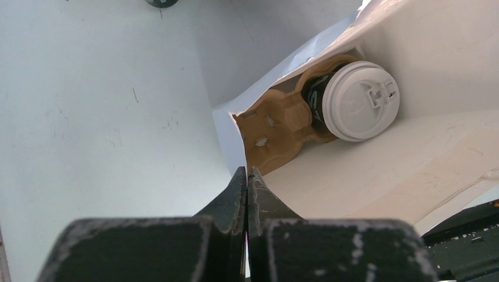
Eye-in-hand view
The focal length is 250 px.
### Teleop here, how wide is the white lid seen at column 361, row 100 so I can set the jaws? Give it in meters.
I'd say 0.088 m.

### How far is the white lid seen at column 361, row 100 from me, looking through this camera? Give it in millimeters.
Estimated at 282 mm.

